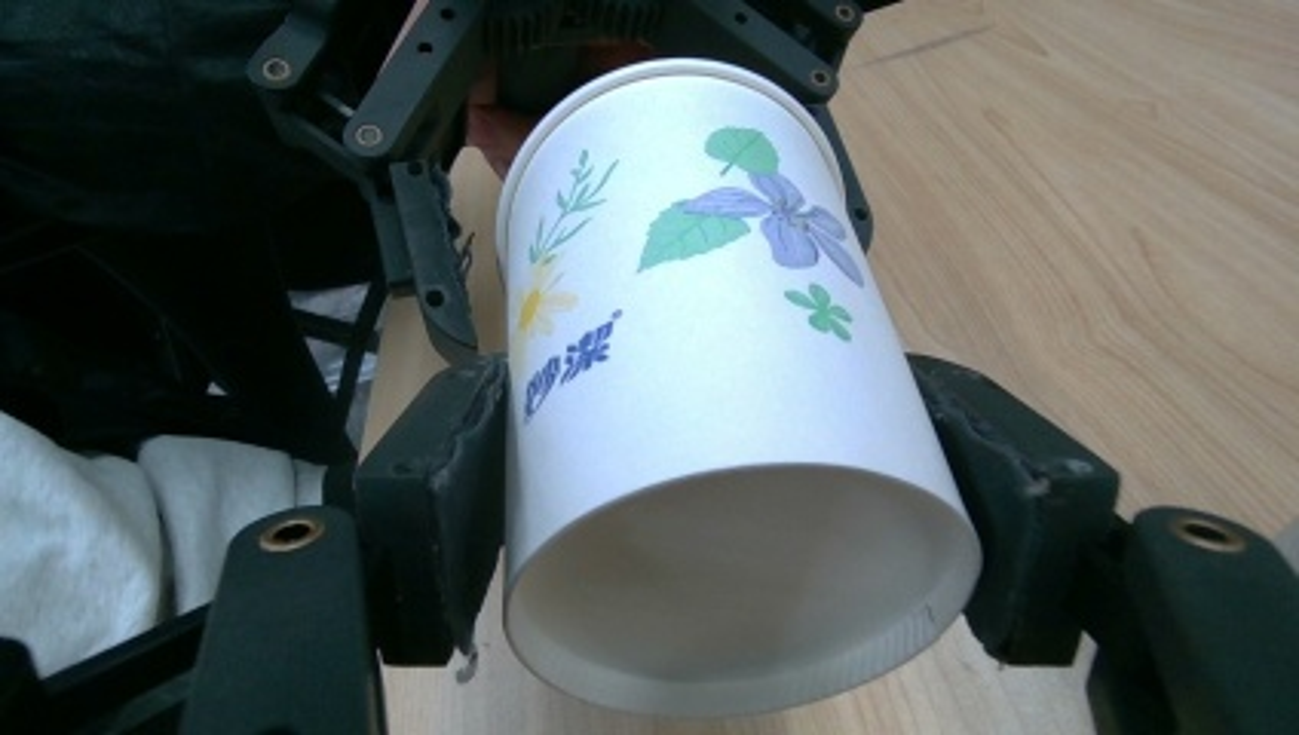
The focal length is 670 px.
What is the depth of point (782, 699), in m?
0.087
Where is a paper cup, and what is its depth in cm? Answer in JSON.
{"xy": [742, 543], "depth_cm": 7.3}
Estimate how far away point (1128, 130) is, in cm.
31.8
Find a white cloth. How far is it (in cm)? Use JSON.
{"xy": [121, 528], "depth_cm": 25.8}
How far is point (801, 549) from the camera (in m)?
0.074
